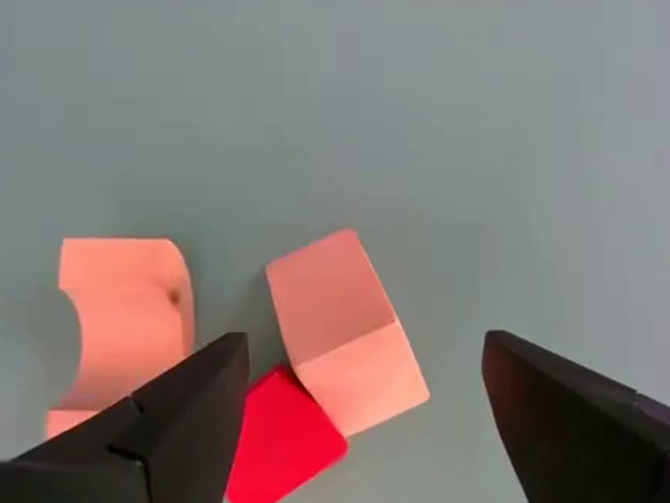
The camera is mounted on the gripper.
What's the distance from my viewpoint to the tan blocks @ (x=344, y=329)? around 5 inches
